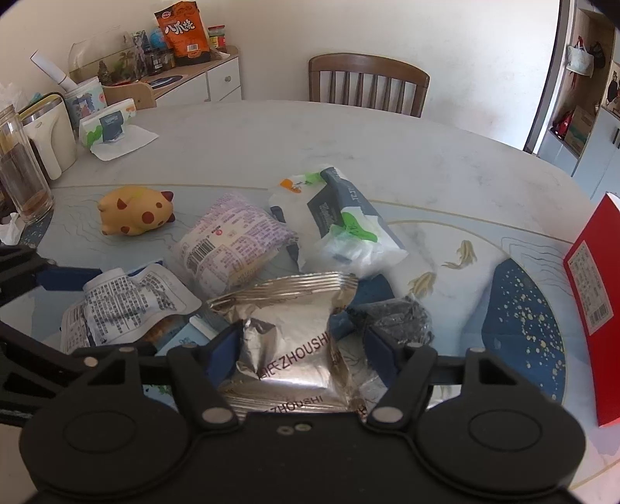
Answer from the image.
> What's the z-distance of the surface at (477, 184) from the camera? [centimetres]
Depth: 32.7 cm.
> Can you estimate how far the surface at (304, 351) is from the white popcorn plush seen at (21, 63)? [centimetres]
I don't see the white popcorn plush anywhere in the frame.
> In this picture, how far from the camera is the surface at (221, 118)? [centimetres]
Depth: 44.4 cm.
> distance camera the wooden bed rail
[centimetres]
This image doesn't seem to have a wooden bed rail in it.
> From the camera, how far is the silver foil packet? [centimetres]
I'd estimate 13.4 cm.
